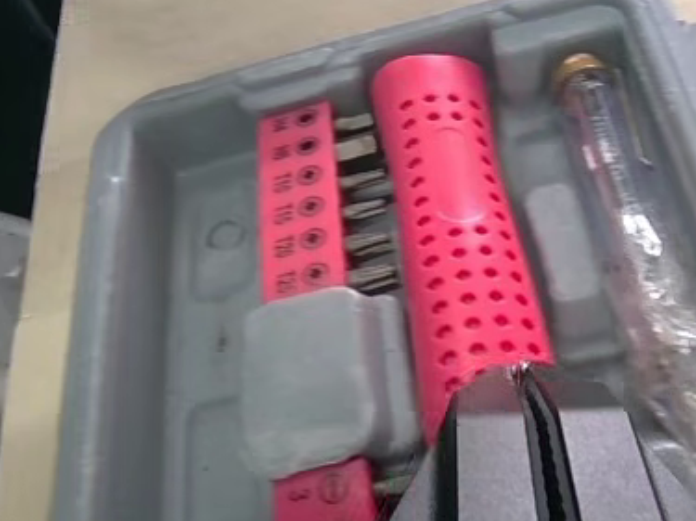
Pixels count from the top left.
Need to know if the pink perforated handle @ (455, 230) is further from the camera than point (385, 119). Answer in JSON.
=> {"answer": false}
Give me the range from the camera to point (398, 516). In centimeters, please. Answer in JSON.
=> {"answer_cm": 6.6}
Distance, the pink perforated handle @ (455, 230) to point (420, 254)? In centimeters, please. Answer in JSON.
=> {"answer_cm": 0.8}
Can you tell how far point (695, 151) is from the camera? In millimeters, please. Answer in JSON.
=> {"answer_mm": 123}
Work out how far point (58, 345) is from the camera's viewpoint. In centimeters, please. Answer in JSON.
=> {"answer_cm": 16.2}
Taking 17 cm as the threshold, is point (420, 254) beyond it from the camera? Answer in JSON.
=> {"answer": false}
